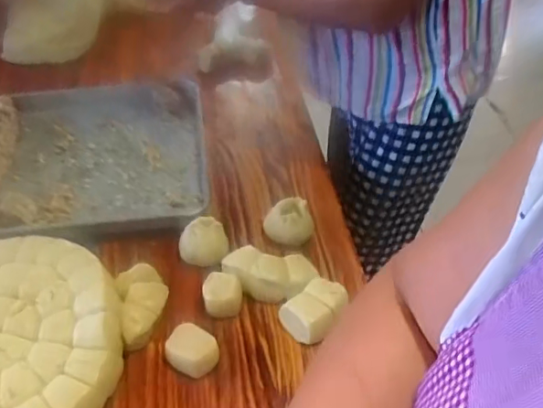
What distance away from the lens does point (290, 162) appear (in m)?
1.06

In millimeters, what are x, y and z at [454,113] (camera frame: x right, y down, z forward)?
(332, -163, 972)

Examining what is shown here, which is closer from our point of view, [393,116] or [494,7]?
[494,7]

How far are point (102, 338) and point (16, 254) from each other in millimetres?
210

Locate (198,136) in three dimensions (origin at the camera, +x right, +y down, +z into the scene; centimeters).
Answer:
(-14.6, -13.5, 108.1)

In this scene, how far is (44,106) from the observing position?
110.4cm

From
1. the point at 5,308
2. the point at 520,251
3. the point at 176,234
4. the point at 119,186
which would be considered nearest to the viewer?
the point at 520,251

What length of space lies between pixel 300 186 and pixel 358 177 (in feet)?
0.49

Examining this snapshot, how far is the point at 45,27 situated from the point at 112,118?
37.3 cm

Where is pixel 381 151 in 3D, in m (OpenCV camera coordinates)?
(0.210, -0.100, 1.026)

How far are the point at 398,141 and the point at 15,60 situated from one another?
99.1cm

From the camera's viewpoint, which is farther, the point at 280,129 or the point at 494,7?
the point at 280,129

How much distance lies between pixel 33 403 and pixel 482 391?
56.5 cm

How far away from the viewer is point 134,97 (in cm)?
110.0

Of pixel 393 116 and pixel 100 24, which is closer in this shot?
pixel 393 116

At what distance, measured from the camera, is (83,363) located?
0.67 meters

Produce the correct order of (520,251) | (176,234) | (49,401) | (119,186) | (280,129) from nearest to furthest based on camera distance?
(520,251)
(49,401)
(176,234)
(119,186)
(280,129)

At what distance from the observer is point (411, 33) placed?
0.88 metres

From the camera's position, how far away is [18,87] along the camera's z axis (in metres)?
1.46

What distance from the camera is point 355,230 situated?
43.72 inches

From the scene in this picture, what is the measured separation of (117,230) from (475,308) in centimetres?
65.8

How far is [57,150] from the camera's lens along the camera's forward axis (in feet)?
3.47

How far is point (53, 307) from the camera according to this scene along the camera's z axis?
72.5 cm
